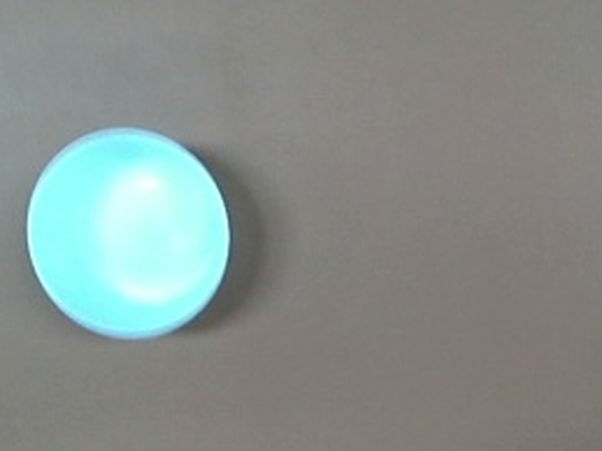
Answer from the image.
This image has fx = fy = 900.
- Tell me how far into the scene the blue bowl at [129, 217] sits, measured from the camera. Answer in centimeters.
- That's 56 cm.
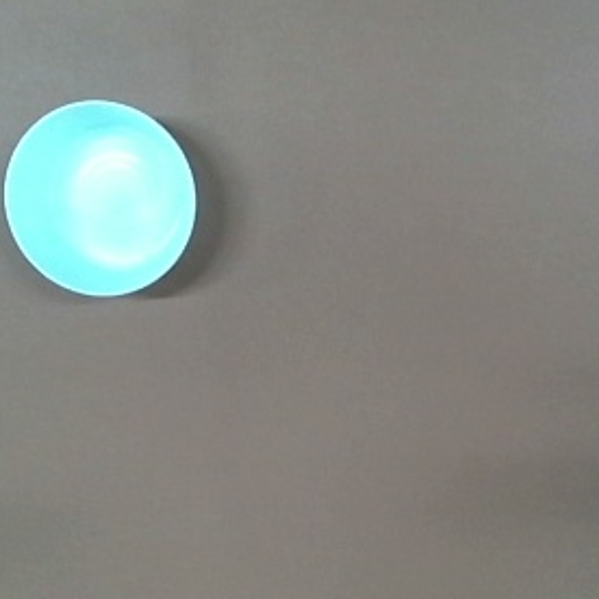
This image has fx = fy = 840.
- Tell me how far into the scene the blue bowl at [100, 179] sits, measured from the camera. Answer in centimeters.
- That's 55 cm.
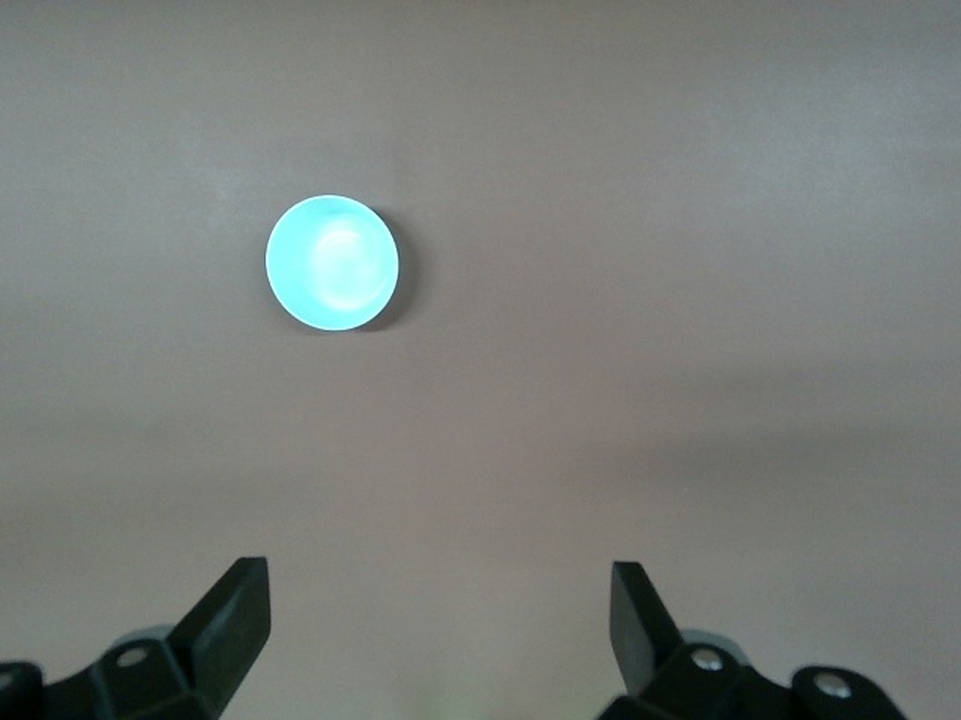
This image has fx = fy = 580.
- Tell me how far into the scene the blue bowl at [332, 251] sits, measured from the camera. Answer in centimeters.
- That's 55 cm.
